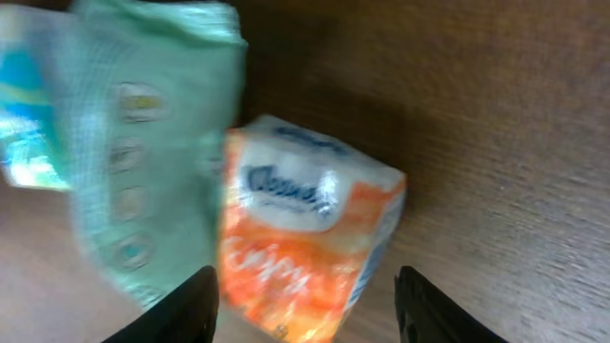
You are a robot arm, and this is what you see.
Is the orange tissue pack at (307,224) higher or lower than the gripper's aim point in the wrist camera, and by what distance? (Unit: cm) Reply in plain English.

The gripper's vertical error to the orange tissue pack at (307,224), expressed in its own frame, is 2.0 cm up.

